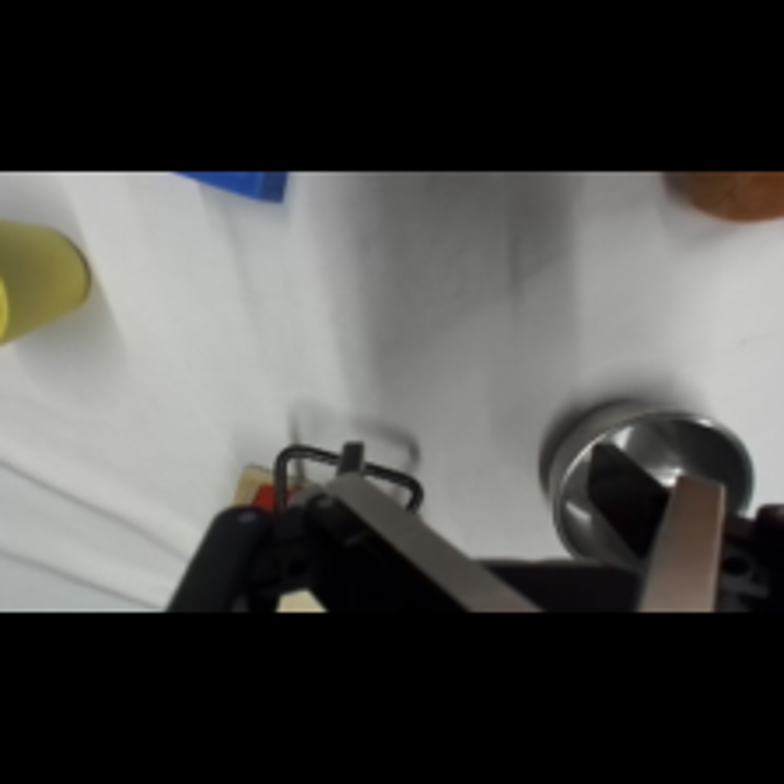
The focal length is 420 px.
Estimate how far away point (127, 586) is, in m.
0.38
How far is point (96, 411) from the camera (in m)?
0.32
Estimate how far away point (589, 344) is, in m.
0.30
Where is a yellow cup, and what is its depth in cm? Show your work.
Location: (43, 274)
Opposite edges: (45, 229), (45, 323)
Size in pixels = 323 - 229 = 94 px
Real size ≈ 5.8 cm
Distance = focal length × real size / size in pixels = 420 × 5.8 / 94 = 25.9 cm
